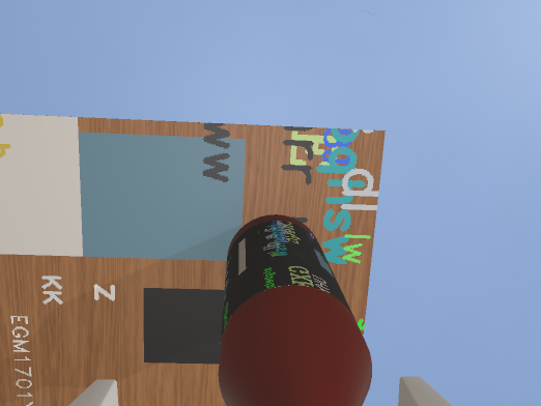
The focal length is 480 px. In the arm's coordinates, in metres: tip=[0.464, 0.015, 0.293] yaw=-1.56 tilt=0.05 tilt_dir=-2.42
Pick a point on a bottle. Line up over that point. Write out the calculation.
Bottle: at (288, 337)
Going straight down, the gripper lands at: (245, 175)
Gap right in the picture ≈ 0.015 m
Gap up in the picture ≈ -0.035 m
Picture right, in the arm's axes = (cos(yaw), sin(yaw)) = (cos(-1.56), sin(-1.56)) = (0.011, -1.000)
Picture up, in the arm's axes = (-sin(yaw), cos(yaw)) = (1.000, 0.011)
Move = gap right × picture right + gap up × picture up = 0.015 × (0.011, -1.000) + (-0.035) × (1.000, 0.011) = (-0.035, -0.015) m
Goal = tip + move = (0.464, 0.015) + (-0.035, -0.015) = (0.429, 0.000) m
Length of the move = √((-0.035)² + (-0.015)²) = 0.038 m
Already lined up (within 0.02 m)? 0.038 ≥ 0.02, so no
